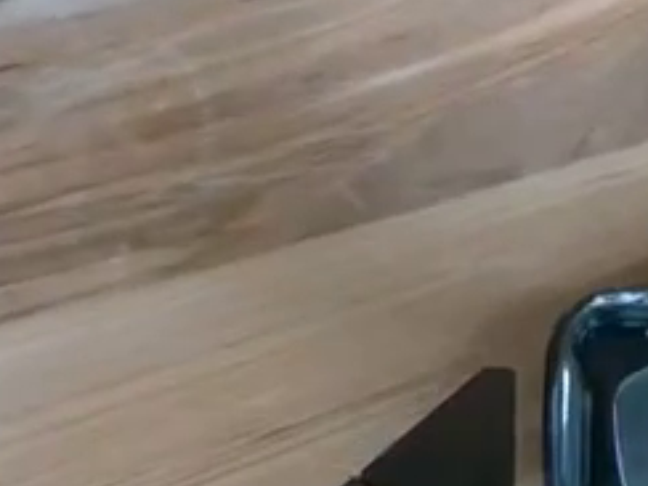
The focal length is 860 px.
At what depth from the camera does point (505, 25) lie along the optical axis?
0.108m

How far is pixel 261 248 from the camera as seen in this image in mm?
107

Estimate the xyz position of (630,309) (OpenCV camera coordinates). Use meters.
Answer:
(0.039, 0.008, 0.104)

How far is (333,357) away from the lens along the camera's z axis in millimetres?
112

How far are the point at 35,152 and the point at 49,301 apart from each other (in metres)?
0.016

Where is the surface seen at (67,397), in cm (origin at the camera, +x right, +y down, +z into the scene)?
(-2.8, 1.8, 10.6)

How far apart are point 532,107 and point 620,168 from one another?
0.053 feet

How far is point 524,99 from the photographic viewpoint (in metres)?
0.110

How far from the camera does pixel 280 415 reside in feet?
0.368

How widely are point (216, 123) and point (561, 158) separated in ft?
0.146

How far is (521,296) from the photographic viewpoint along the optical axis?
0.116 metres

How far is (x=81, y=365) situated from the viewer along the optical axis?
10.6 centimetres

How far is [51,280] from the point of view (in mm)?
104

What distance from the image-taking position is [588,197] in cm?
11.5

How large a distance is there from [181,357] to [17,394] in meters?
0.017

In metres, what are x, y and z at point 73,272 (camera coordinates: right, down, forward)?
(-0.027, 0.003, 0.104)
